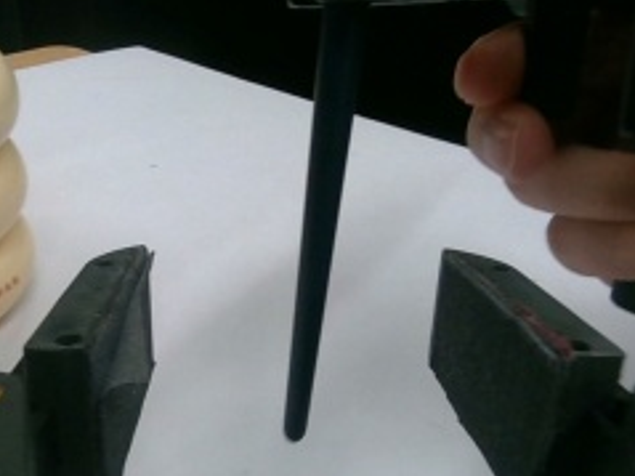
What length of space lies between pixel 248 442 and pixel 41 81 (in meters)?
0.368

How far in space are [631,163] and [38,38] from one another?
137.5 cm

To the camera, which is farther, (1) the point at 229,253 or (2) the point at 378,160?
(2) the point at 378,160

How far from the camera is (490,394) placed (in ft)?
0.284

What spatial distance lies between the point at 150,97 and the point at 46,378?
1.360 ft

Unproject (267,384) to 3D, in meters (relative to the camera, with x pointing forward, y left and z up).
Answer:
(0.217, 0.020, -0.056)

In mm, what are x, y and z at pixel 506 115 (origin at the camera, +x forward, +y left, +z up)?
(146, -44, 29)

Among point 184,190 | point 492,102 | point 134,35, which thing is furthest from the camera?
point 134,35

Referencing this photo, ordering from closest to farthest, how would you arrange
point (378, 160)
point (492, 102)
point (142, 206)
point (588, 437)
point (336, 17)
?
1. point (588, 437)
2. point (336, 17)
3. point (492, 102)
4. point (142, 206)
5. point (378, 160)

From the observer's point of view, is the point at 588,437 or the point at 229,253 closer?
the point at 588,437

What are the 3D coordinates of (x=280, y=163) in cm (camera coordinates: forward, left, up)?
(38.7, 2.6, 4.9)

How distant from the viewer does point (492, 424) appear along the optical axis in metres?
0.085

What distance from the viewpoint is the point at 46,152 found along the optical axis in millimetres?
336

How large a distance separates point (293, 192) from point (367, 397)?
162mm

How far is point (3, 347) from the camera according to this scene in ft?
0.659

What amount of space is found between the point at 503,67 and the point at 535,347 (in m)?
0.092

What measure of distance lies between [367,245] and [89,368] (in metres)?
0.257

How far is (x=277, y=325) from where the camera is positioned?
0.246m

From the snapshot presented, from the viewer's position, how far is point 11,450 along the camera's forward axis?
5.6 centimetres

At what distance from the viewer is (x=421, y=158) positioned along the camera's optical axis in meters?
0.439

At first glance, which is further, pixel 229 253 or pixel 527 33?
pixel 229 253

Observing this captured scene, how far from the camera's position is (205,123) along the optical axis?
420 millimetres

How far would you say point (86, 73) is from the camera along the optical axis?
47.1 cm
